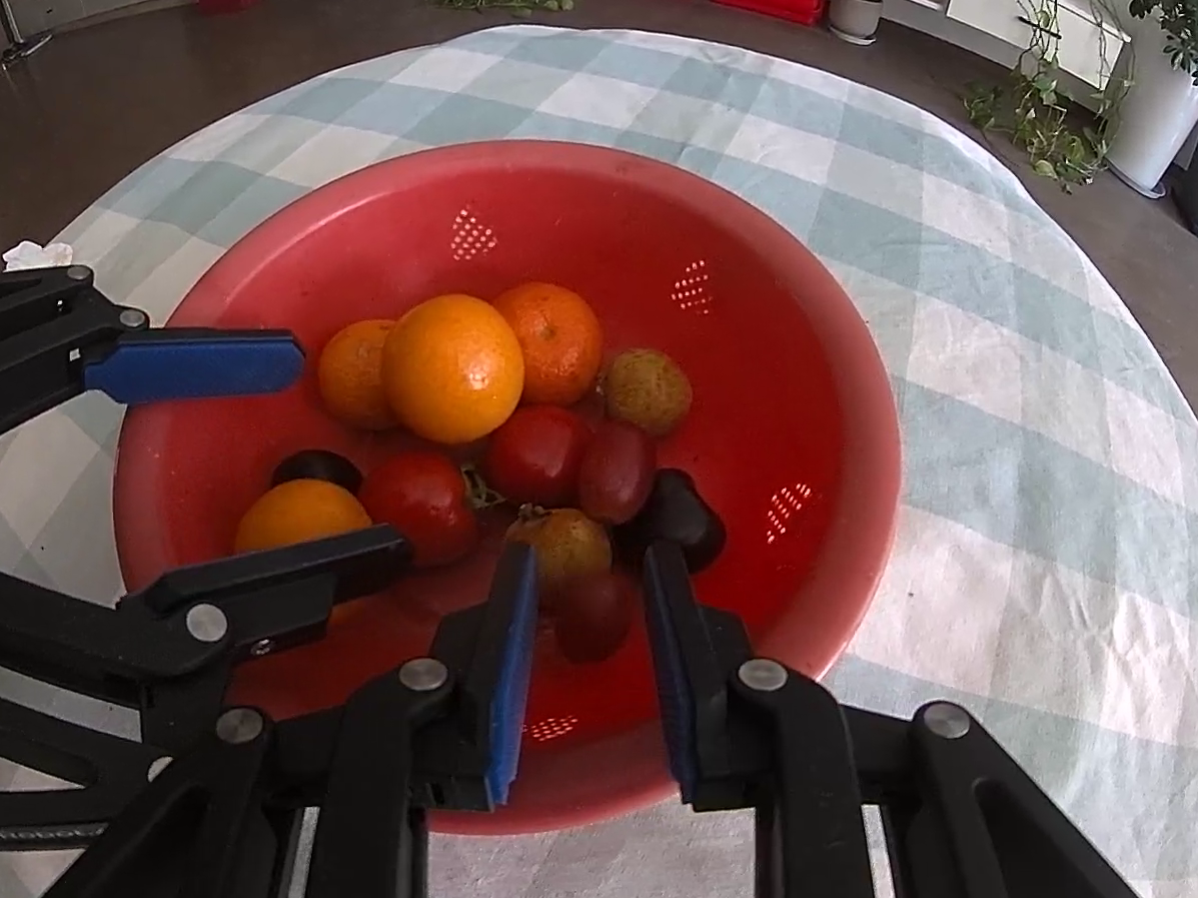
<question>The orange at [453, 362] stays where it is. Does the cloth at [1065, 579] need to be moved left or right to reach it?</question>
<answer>Left.</answer>
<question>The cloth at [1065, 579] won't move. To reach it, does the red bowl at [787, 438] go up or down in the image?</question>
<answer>Down.</answer>
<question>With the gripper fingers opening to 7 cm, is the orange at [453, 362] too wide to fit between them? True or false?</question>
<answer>False.</answer>
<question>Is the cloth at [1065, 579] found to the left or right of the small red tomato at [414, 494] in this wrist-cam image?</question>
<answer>Right.</answer>
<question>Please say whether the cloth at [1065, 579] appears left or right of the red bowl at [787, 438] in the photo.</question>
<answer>Right.</answer>
